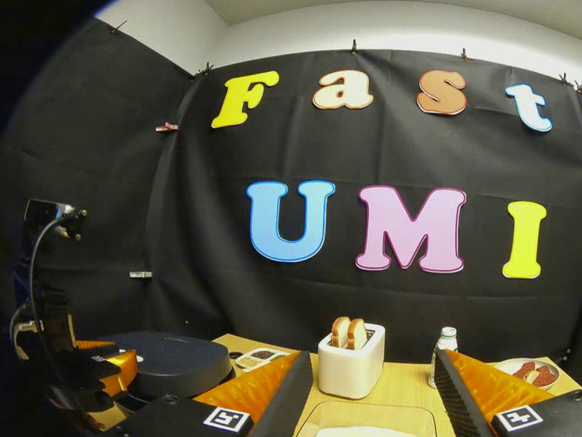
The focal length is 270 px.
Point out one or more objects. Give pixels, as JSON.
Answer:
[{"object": "cooker", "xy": [175, 364]}]

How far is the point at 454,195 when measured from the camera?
76.0 cm

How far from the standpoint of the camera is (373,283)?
2.677 ft

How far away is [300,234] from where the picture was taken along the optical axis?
930mm

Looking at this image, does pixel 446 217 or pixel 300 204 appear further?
pixel 300 204

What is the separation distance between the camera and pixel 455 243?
73.4 centimetres

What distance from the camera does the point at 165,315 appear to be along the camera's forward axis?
3.302 feet

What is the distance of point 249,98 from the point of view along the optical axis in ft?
3.492

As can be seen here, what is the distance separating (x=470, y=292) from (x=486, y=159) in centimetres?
54.8

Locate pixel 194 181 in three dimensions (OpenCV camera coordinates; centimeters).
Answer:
(-40.6, -17.1, 103.5)

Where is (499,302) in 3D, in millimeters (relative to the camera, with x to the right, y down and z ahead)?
(675, 324, 636)

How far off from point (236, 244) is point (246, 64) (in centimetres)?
95.7

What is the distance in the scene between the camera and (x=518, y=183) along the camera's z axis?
67.9 centimetres

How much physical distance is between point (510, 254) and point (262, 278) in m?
0.894

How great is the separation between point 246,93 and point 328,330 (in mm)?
1146

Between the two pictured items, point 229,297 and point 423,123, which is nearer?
point 423,123

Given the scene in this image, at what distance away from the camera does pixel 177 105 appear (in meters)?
1.091

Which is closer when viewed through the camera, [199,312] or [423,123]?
[423,123]
